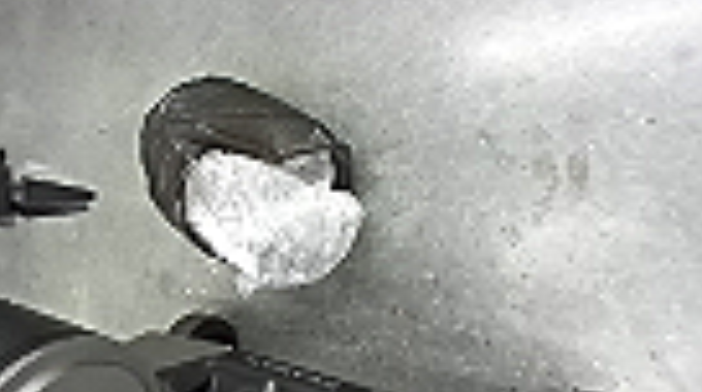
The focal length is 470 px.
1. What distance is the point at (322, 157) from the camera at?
I'd estimate 652 millimeters.
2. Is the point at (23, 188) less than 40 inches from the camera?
Yes
